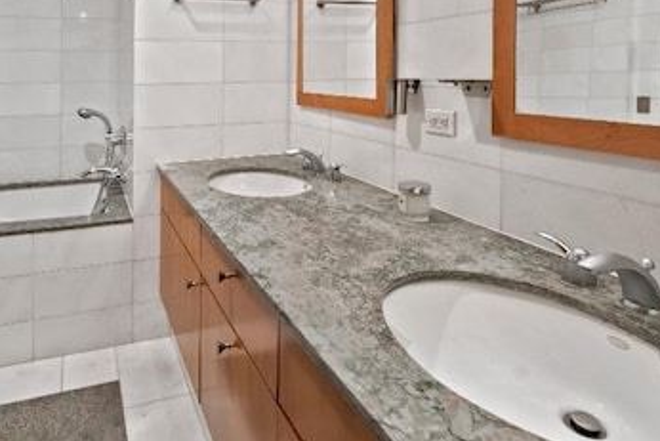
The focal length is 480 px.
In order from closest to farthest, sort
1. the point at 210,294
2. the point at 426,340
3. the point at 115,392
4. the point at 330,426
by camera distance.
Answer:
the point at 330,426
the point at 426,340
the point at 210,294
the point at 115,392

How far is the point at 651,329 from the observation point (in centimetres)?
85

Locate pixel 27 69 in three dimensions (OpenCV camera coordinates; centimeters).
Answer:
(-177, -87, 244)

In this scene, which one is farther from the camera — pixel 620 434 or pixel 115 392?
pixel 115 392

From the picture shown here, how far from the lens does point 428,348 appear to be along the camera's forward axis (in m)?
0.91

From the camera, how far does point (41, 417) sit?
1.69m

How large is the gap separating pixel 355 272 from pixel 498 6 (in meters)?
0.72

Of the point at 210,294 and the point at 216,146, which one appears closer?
the point at 210,294

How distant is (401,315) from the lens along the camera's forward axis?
3.00ft

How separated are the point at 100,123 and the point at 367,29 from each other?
6.28ft

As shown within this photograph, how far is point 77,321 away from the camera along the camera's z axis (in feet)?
6.71

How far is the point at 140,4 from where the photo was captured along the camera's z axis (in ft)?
6.03

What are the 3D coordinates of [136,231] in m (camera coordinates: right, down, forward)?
(-0.89, 0.05, 2.10)

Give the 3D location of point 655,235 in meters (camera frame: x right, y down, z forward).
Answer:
(0.56, 0.01, 0.99)

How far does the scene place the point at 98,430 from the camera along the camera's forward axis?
167 centimetres

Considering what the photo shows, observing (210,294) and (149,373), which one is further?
(149,373)

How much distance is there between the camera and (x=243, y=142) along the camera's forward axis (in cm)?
221

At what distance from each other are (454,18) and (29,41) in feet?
7.84

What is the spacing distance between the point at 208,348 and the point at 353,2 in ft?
4.17

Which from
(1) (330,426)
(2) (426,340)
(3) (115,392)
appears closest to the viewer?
(1) (330,426)

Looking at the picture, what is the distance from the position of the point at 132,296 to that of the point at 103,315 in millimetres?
147

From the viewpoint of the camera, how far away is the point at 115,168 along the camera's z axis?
2.39 meters

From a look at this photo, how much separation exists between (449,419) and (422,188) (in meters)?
0.80
